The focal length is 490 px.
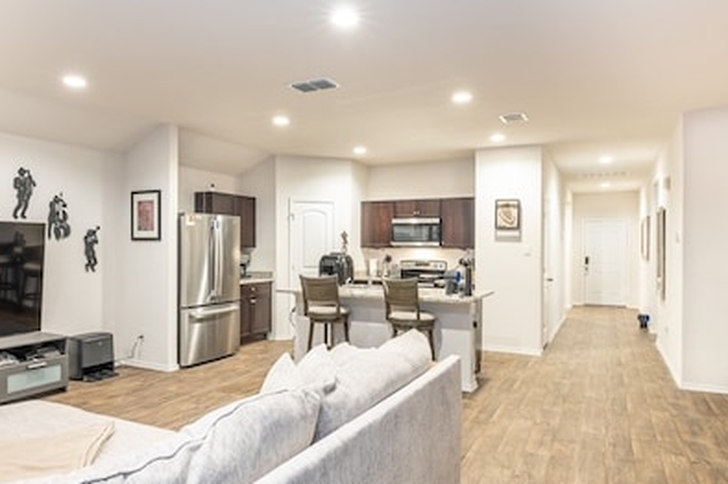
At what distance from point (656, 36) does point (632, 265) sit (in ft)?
28.0

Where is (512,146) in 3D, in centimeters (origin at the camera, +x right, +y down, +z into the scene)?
(189, -120, 628)

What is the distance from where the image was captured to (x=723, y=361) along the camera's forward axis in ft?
14.7

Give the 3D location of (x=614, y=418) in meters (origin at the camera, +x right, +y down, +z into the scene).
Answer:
(1.96, 1.38, 3.80)

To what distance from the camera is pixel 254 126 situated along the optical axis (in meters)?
5.38

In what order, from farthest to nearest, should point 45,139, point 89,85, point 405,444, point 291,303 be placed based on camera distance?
point 291,303, point 45,139, point 89,85, point 405,444

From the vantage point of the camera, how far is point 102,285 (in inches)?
220

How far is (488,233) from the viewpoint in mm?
6374

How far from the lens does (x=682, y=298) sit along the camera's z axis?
464 cm

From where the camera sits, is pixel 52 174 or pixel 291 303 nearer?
pixel 52 174

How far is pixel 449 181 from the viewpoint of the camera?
741 cm

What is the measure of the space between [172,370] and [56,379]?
1.11 metres

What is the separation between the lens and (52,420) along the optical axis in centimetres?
343

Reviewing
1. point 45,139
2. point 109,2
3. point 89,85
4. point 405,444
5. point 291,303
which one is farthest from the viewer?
point 291,303

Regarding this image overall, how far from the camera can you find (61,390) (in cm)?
450

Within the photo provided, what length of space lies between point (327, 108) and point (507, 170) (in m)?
2.79

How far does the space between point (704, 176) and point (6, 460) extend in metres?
5.52

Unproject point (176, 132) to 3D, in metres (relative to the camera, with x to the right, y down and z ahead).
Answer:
(-2.03, -1.18, 5.37)

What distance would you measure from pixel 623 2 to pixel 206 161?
5.26 m

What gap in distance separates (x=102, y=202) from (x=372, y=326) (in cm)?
335

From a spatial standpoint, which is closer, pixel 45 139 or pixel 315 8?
pixel 315 8

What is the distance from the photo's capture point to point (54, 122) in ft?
15.6

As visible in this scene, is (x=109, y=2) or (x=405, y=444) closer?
(x=405, y=444)
